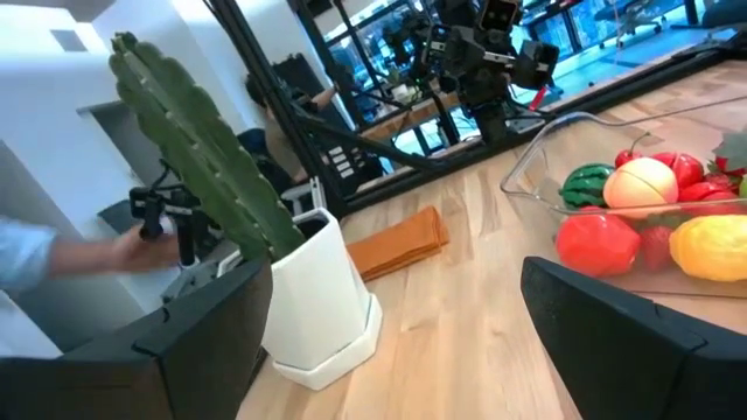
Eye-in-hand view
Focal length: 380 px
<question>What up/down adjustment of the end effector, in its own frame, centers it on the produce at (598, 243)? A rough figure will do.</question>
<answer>Down 0.08 m.</answer>
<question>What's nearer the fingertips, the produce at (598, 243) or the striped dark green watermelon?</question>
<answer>The produce.</answer>
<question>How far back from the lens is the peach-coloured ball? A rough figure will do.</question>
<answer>0.30 m.</answer>
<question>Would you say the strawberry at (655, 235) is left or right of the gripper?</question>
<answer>Right.</answer>
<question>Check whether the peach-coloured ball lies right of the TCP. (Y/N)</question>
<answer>Y.</answer>
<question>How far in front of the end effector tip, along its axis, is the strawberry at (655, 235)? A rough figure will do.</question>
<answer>0.15 m.</answer>
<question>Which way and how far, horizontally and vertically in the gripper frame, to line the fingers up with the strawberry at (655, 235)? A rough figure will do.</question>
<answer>Right 0.19 m, down 0.06 m.</answer>
